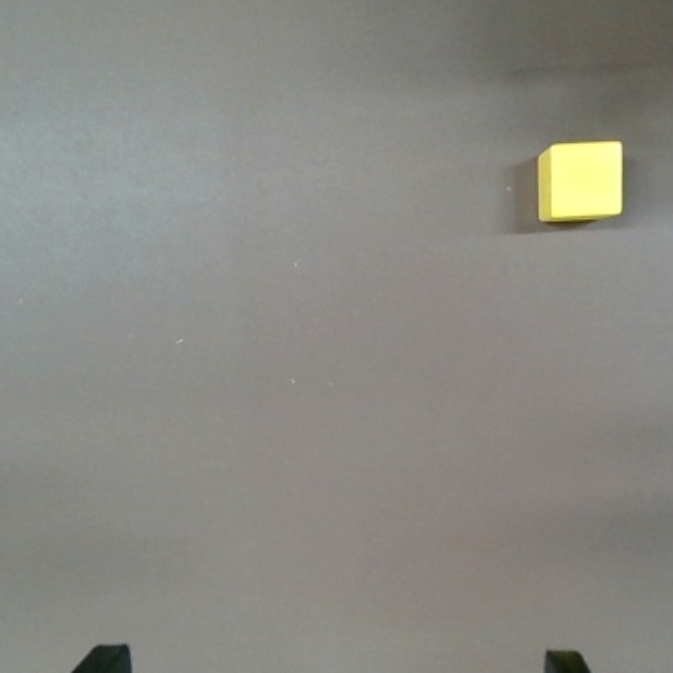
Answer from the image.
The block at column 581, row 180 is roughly 59 mm across.
